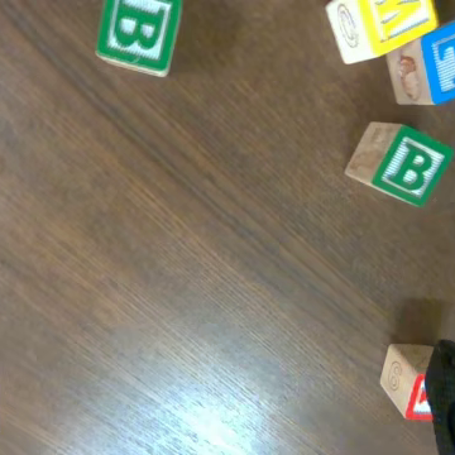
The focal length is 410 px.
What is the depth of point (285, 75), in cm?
20.4
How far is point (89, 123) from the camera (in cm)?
20.5
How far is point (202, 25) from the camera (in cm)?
19.6
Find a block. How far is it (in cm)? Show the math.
Position in the image: (140, 20)
Endpoints: (102, 24), (175, 39)
Size in pixels = sqrt((175 - 102)^2 + (39 - 24)^2) = 75 px
Real size ≈ 3.0 cm
Depth = focal length * real size / size in pixels = 410 * 3.0 / 75 = 16.4 cm
